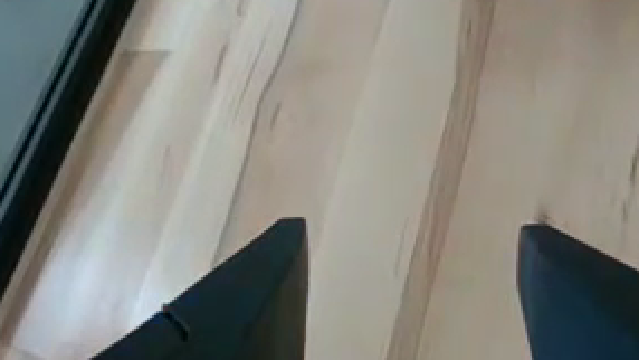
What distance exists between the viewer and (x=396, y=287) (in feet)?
0.896

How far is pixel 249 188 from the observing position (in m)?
0.332

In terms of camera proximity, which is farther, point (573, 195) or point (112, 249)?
point (112, 249)

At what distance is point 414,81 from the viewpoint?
12.11 inches

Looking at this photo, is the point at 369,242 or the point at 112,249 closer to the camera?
the point at 369,242

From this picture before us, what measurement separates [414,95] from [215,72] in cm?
12.1

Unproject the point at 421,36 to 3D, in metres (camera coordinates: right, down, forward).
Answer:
(0.045, -0.064, 0.316)

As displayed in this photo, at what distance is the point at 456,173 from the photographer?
0.279 meters

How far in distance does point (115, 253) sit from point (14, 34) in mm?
2122

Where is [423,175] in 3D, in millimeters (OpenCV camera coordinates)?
(41, -2, 287)

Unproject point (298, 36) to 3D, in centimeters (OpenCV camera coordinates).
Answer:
(-1.0, -7.1, 35.6)

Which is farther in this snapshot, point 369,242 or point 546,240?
point 369,242

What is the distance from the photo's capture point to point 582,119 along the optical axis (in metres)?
0.261

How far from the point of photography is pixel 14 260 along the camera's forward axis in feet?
1.293

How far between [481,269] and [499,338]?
25 millimetres

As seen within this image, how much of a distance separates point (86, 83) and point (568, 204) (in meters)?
0.287

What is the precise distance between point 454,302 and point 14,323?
0.236m

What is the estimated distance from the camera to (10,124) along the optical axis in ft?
6.670

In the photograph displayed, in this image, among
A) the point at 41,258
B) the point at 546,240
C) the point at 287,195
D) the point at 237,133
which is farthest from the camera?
the point at 41,258

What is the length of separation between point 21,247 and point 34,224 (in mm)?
14

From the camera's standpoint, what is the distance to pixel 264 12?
0.378 m

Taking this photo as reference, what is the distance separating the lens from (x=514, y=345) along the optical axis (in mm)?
242

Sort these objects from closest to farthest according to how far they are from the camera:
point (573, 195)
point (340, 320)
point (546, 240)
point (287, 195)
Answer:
point (546, 240) → point (573, 195) → point (340, 320) → point (287, 195)
